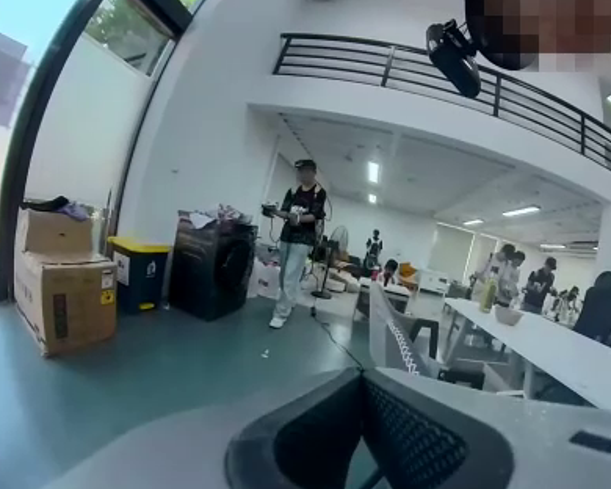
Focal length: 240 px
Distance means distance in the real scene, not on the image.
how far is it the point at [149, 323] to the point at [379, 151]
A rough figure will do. 3.8 m
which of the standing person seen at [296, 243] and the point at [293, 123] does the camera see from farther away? The point at [293, 123]
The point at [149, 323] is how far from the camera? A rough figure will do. 1.6 m
